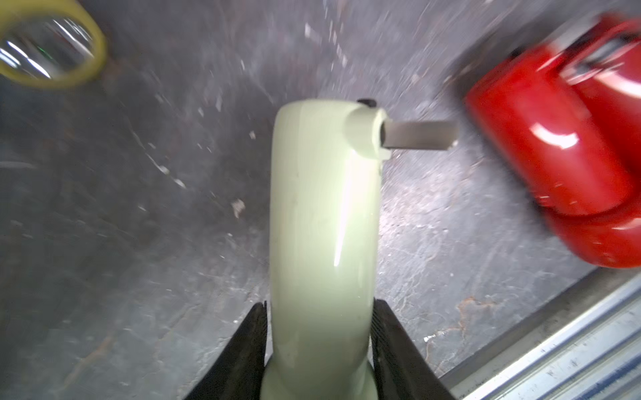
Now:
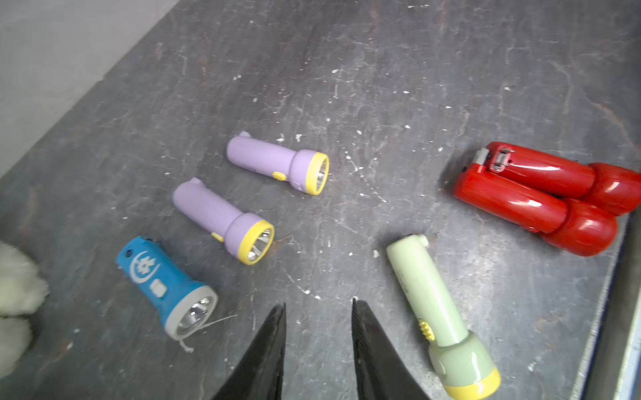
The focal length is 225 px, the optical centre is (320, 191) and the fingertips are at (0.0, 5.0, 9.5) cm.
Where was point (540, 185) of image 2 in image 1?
[621, 139]
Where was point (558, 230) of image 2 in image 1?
[583, 219]
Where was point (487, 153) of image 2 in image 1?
[583, 32]
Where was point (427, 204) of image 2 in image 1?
[414, 98]
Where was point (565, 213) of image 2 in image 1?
[620, 200]
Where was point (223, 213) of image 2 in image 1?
out of view
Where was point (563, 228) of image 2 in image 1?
[595, 219]
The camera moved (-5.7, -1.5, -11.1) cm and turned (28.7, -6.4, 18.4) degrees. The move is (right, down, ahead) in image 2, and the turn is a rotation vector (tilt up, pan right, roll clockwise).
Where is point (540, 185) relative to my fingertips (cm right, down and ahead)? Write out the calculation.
In image 1: (621, 139)
Lens distortion: small
With the camera's turn undone = (621, 139) rotated by (-28.7, 6.4, -18.4) degrees = (648, 149)
Disparity in x = 648 - 540 = 108 px
Pixels from centre = 648 - 320 = 328 px
Depth = (focal length × move right - pixels from centre × move ahead) / disparity = (225 × (-5.7) - 328 × (-11.1)) / 108 = (-1282.5 - (-3640.8)) / 108 = 2358.3 / 108 = 21.8 cm
Right of the camera = (x - centre x) × depth / focal length = (540 - 320) × 21.8 / 225 = 21.3 cm
Down from the camera = (y - centre y) × depth / focal length = (185 - 191) × 21.8 / 225 = -0.6 cm
Offset = (right, down, depth) - fingertips = (21.3, -0.6, 21.8) - (0.0, 5.0, 9.5) = (21.3, -5.6, 12.3) cm
Between the fingers? no
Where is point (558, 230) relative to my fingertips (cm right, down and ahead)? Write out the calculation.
In image 1: (583, 219)
Lens distortion: small
With the camera's turn undone = (583, 219) rotated by (-28.7, 6.4, -18.4) degrees = (701, 241)
Disparity in x = 701 - 558 = 143 px
Pixels from centre = 701 - 320 = 381 px
Depth = (focal length × move right - pixels from centre × move ahead) / disparity = (225 × (-5.7) - 381 × (-11.1)) / 143 = (-1282.5 - (-4229.1)) / 143 = 2946.6 / 143 = 20.6 cm
Right of the camera ≈ 21.9 cm
Down from the camera ≈ 3.4 cm
Offset = (right, down, depth) - fingertips = (21.9, 3.4, 20.6) - (0.0, 5.0, 9.5) = (21.9, -1.6, 11.1) cm
Between the fingers? no
